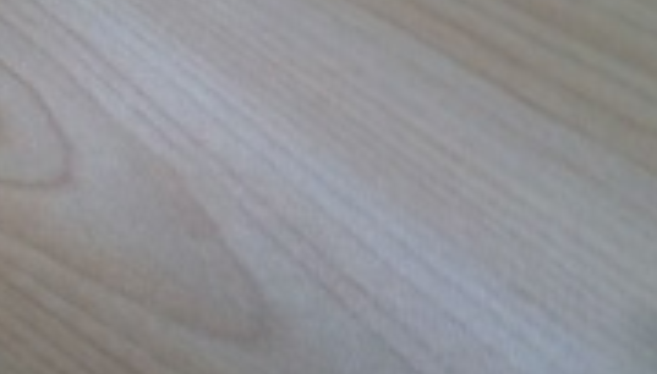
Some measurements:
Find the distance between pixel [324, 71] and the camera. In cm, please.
About 12.8 cm
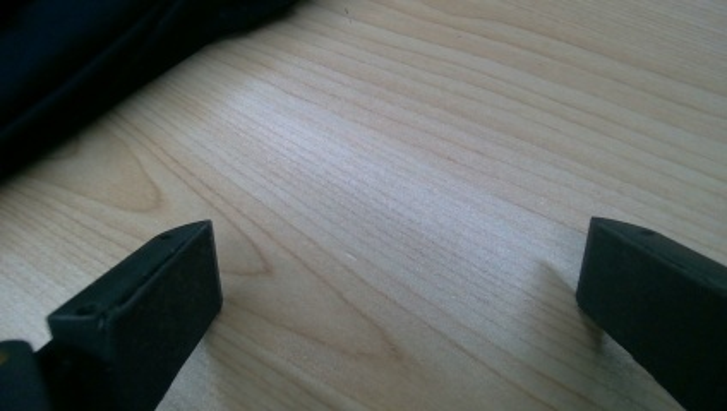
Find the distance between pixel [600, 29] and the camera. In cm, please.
About 14.2 cm
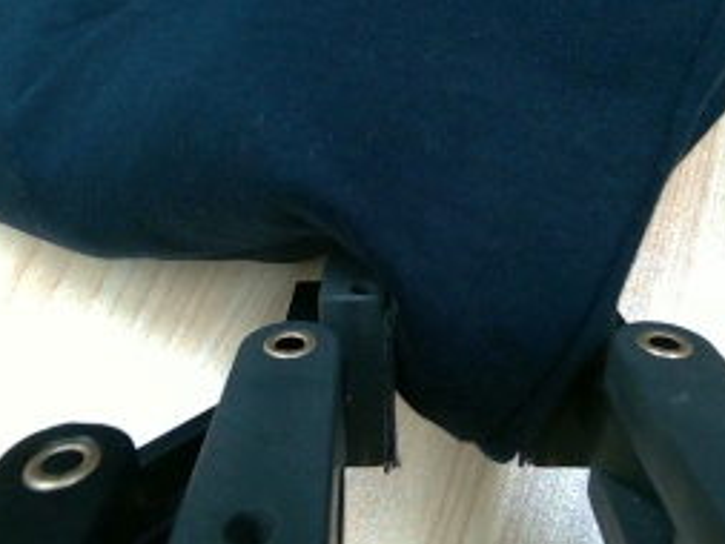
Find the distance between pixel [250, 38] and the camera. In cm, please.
About 8.5 cm
